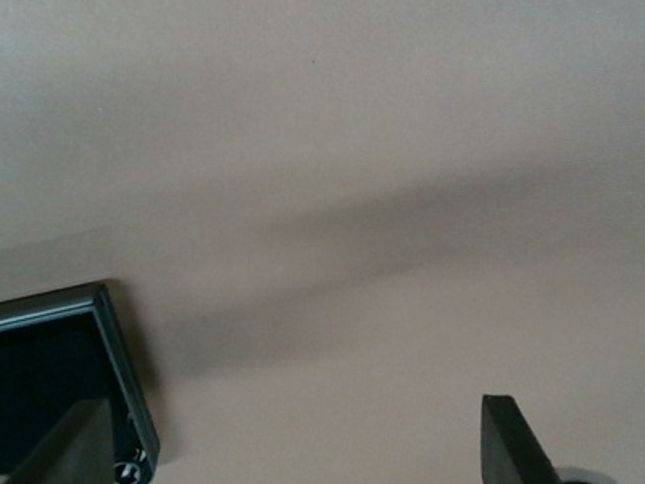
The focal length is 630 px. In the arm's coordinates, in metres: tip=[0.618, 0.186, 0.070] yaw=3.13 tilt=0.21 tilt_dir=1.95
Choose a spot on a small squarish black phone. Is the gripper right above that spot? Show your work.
Small squarish black phone: at (21, 378)
Spot straight below the gripper: (295, 281)
Offset right in the picture: about -0.100 m
Offset up in the picture: about -0.026 m
Picture right, in the arm's axes = (cos(yaw), sin(yaw)) = (cos(3.13), sin(3.13)) = (-1.000, 0.012)
Picture up, in the arm's axes = (-sin(yaw), cos(yaw)) = (-0.012, -1.000)
Move = offset right * picture right + offset up * picture up = -0.100 * (-1.000, 0.012) + (-0.026) * (-0.012, -1.000) = (0.100, 0.025) m
New position = tip + move = (0.618, 0.186) + (0.100, 0.025) = (0.718, 0.211) m
Length of the move = sqrt(0.100^2 + 0.025^2) = 0.103 m
Lined up (within 0.02 m)? 0.103 >= 0.02, so no
